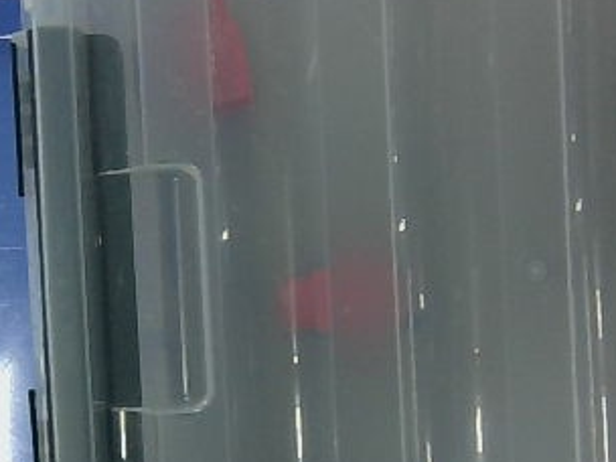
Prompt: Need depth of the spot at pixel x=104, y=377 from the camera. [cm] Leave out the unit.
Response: 31.5

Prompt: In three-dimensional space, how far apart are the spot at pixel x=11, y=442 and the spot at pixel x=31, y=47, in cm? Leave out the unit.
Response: 24.7

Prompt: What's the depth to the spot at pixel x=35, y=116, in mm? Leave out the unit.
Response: 313

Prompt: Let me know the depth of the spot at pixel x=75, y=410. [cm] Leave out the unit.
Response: 31.0

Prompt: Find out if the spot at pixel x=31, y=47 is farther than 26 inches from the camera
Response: Nope

